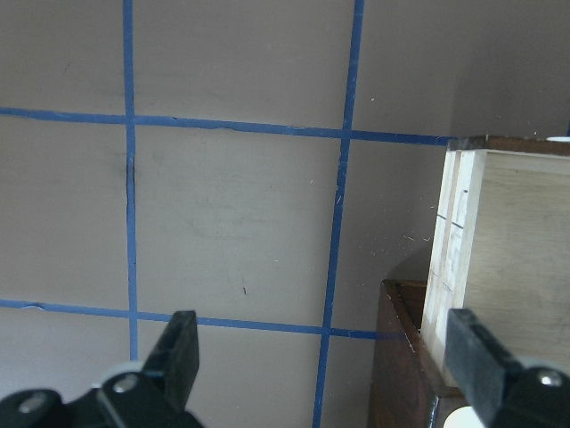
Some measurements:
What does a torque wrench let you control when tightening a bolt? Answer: How much torque is applied
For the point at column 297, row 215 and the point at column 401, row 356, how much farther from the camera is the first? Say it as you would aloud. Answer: Ninety-three millimetres
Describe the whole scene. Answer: A grey surface is divided into large rectangles by blue lines. On the right is a piece of wooden furniture with dark brown and pale parts. Dark gripper fingers show at the two bottom corners.
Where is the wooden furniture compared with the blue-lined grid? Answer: The wooden furniture is to the right of most of the grid.
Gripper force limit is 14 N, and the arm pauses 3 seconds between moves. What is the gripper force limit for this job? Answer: 14 N
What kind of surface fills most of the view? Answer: A plain grey surface marked with blue lines
